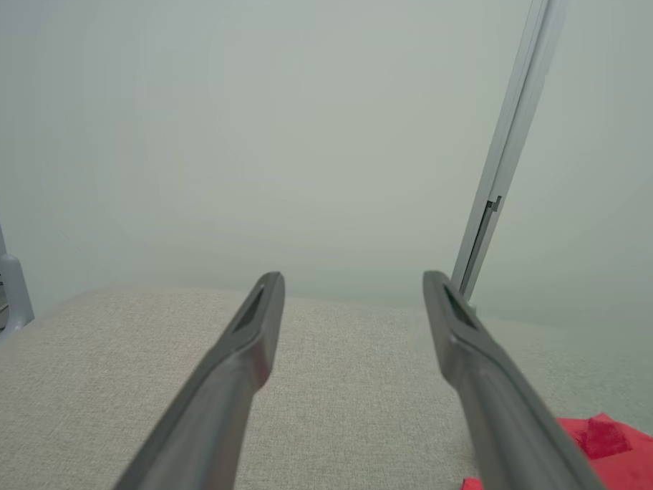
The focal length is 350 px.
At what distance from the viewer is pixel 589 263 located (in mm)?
757

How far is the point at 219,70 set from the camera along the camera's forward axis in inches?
25.35

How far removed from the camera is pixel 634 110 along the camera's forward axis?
0.636m

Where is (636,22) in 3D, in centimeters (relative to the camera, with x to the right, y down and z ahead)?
(57.5, -41.8, 58.5)

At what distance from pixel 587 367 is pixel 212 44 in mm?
763

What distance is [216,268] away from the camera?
0.781m

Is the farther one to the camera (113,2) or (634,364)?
(113,2)

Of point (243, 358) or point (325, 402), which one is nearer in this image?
point (243, 358)

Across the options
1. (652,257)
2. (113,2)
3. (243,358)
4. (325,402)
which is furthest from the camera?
(652,257)

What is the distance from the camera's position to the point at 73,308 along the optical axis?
1.456 ft

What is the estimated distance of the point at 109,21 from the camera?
61.9 centimetres

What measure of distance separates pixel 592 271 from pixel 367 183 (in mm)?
581

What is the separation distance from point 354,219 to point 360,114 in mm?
205

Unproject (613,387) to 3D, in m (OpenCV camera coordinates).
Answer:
(0.339, 0.169, 0.369)

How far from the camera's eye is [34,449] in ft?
0.851

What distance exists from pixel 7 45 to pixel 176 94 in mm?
293

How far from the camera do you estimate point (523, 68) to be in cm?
62.4
